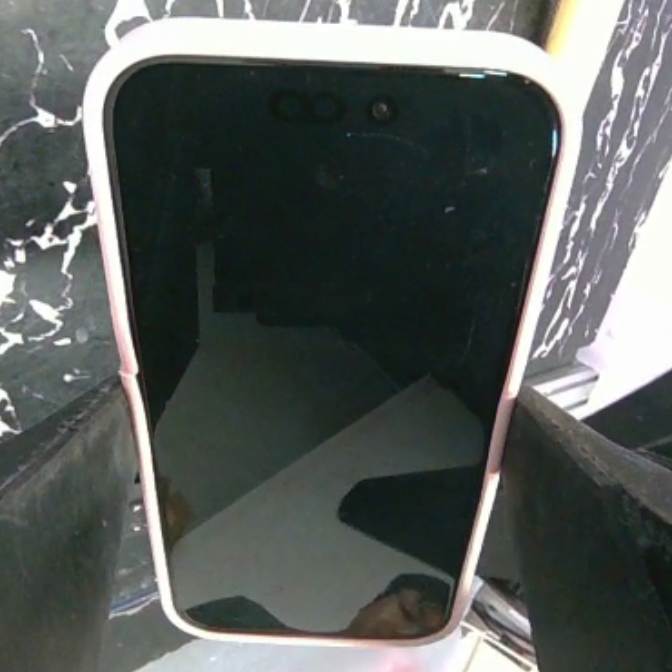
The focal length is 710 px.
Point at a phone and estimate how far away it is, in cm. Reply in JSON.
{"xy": [329, 198], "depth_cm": 11.4}
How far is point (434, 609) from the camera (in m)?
0.163
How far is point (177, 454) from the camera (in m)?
0.140
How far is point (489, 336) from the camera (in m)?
0.126
